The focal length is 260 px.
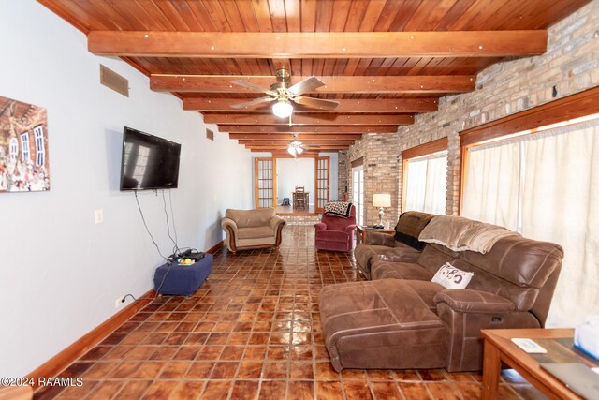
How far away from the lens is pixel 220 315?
2836 mm

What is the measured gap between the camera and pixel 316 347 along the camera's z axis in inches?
89.4

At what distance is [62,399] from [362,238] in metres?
3.87

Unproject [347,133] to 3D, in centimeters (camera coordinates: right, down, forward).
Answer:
(110, -151, 603)

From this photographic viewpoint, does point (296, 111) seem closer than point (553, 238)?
No

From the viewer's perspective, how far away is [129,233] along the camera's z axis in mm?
2805

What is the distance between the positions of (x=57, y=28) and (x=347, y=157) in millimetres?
7841

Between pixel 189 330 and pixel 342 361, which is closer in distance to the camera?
pixel 342 361

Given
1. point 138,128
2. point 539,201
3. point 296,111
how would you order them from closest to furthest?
point 539,201 → point 138,128 → point 296,111

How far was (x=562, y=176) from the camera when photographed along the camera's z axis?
2.13 metres

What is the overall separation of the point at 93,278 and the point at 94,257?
19 centimetres

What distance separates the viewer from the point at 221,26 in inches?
84.5

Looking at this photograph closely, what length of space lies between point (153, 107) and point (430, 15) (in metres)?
3.08

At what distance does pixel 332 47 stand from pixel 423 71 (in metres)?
1.40

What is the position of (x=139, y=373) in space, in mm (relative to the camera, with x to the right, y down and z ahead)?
(-1190, 1291, 1974)

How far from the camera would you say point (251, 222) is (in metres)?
5.59

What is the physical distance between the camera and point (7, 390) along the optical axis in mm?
1249

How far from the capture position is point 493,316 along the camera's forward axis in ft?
6.26

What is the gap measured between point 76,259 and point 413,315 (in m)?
2.69

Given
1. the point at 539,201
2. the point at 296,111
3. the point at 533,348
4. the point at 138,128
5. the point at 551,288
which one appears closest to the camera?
the point at 533,348

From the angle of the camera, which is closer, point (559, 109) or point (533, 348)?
point (533, 348)

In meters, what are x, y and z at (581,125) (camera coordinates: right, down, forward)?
(2.14, -0.57, 2.01)

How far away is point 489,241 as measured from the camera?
2.34 meters
